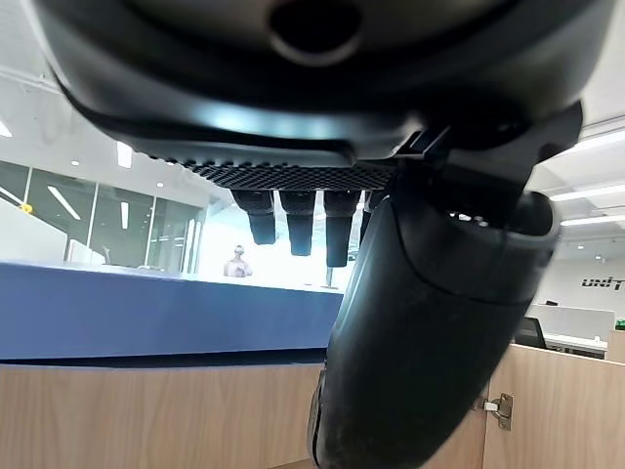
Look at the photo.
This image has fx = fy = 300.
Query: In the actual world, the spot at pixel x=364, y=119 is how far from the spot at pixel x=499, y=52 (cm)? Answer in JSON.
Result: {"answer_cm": 2.1}
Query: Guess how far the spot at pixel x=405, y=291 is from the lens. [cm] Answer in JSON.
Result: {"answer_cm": 6.1}
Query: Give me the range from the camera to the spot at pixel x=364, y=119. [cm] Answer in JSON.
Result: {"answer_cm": 5.1}
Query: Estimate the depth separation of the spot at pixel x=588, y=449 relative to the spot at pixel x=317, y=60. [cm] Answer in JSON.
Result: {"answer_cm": 35.3}
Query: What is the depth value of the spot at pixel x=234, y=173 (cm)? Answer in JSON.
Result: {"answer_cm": 8.0}
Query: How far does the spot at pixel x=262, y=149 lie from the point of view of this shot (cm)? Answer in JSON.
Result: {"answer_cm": 6.1}
